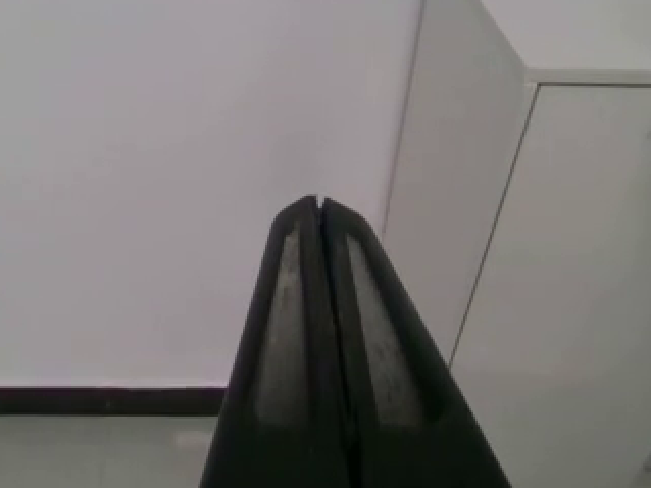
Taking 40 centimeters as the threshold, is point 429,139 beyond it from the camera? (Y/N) Y.
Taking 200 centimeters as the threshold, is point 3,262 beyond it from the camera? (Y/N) N.
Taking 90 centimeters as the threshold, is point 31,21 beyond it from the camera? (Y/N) N.
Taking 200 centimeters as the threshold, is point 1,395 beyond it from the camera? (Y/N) N.
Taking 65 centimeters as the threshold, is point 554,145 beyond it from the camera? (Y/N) N.
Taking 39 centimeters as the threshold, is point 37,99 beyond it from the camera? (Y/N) Y.
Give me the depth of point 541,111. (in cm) 40.8 centimeters.
